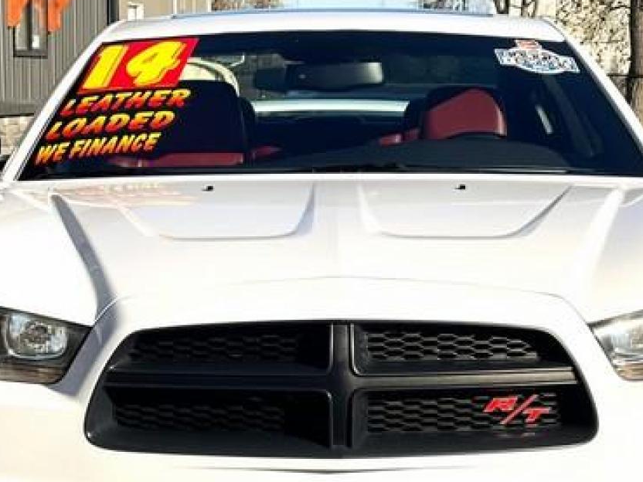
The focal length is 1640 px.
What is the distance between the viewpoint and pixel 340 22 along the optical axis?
5.60m

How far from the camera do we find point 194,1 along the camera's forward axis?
3845 centimetres

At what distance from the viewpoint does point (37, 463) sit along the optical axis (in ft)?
11.3

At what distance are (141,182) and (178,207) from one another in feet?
1.58

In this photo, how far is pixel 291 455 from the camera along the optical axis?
341 cm

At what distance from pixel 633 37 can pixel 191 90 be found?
83.2ft

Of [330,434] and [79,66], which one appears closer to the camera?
[330,434]

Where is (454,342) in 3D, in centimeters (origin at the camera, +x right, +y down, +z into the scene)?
(28, 22, 349)

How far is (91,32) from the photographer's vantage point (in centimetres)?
2171

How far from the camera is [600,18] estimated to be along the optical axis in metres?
30.0

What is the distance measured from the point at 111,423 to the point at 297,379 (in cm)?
41

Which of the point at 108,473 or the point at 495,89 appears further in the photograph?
the point at 495,89

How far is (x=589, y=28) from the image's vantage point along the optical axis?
30.2m

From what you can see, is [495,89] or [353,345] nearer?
[353,345]

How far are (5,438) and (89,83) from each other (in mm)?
2050

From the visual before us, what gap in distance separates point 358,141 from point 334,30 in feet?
2.26

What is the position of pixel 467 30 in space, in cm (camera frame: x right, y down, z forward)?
(49, -70, 550)

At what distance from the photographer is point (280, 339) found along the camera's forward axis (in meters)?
3.49

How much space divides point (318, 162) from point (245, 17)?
1.00 metres

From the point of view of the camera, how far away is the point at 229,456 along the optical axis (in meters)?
3.41

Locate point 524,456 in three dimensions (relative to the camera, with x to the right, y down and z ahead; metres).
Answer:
(0.42, 0.45, 3.41)
